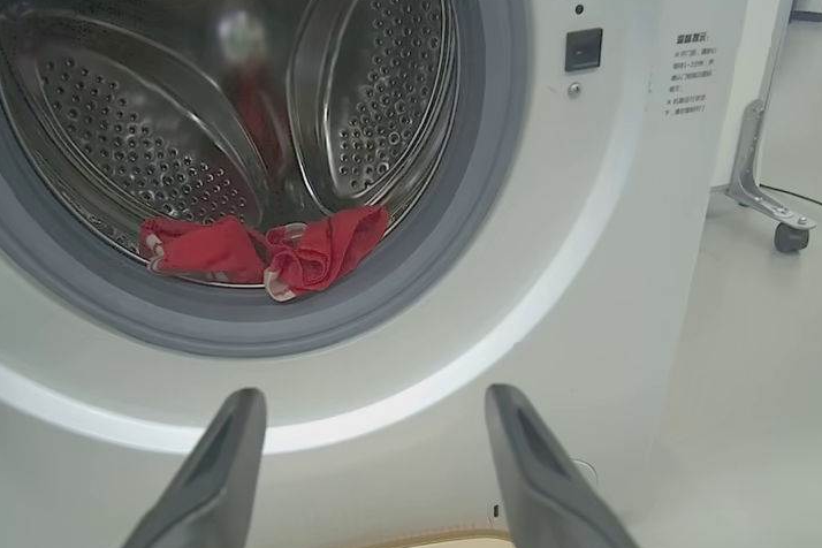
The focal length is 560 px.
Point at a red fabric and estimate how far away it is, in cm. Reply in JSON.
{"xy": [317, 249], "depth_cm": 41.8}
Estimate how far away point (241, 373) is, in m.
0.39
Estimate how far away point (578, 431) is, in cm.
46.9
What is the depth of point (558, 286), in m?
0.38
